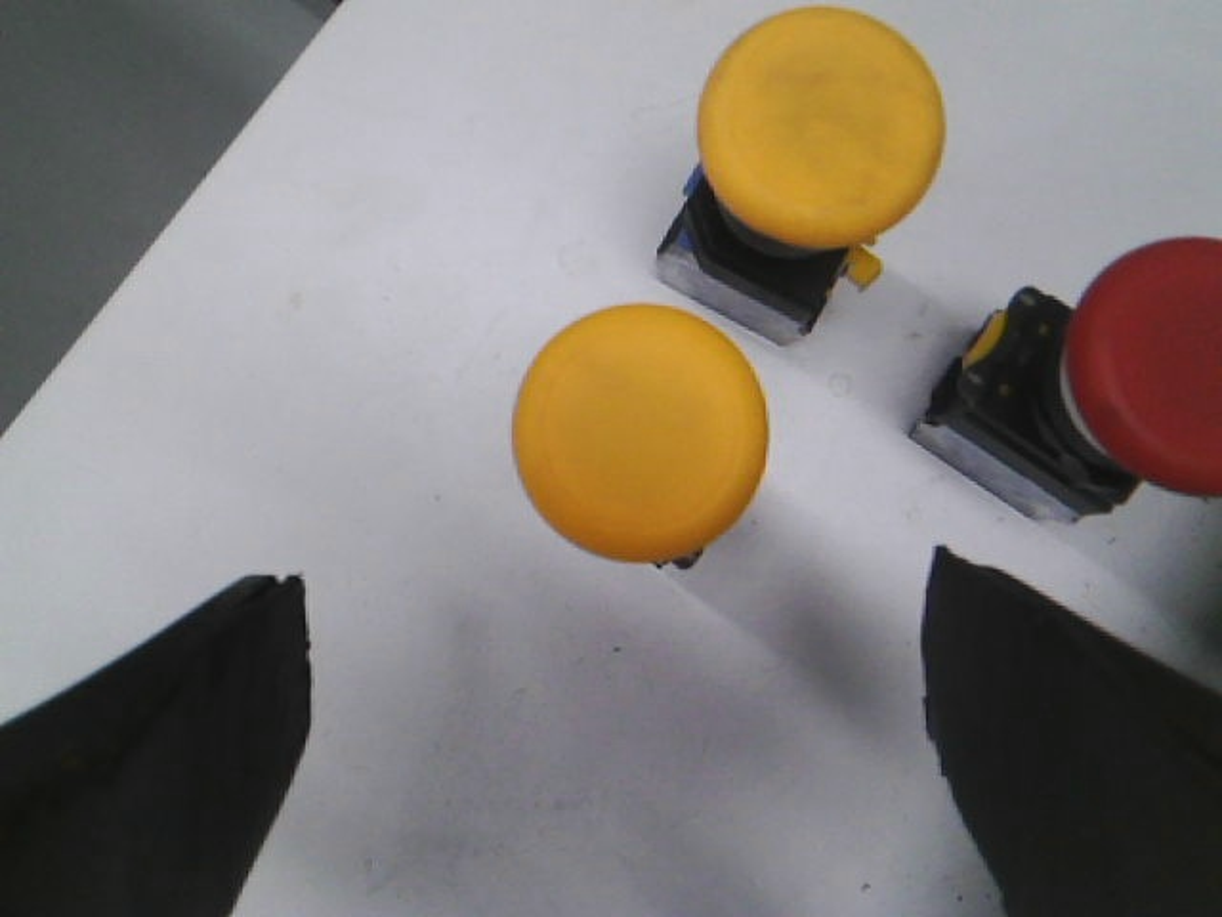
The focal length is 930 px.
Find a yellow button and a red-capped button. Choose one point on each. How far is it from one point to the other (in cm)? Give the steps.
Yellow button: pixel (642, 415), depth ≈ 13.6 cm
Red-capped button: pixel (1142, 344), depth ≈ 13.7 cm
Gap across the image ≈ 7.3 cm
Depth gap = 13.7 - 13.6 = 0.1 cm
Total distance = sqrt(gap across the image^2 + depth gap^2) = sqrt(7.3^2 + 0.1^2) = 7.3 cm
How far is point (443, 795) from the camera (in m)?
0.201
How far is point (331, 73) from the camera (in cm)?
22.5
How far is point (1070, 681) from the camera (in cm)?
8.2
